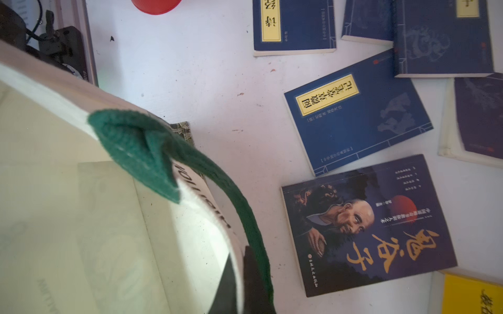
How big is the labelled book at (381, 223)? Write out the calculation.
Real span: about 22.1 cm
Opposite edges: (294, 244), (441, 209)
Span in pixels = sqrt((441 - 294)^2 + (244 - 209)^2) = 151 px
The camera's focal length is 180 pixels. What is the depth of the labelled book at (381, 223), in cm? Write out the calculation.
Distance = focal length * real span / span in pixels = 180 * 22.1 / 151 = 26.3 cm
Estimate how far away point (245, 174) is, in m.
0.279
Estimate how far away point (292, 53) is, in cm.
29.1
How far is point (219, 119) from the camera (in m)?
0.288
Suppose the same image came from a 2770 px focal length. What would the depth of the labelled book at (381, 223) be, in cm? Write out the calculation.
Distance = focal length * real span / span in pixels = 2770 * 22.1 / 151 = 405.4 cm
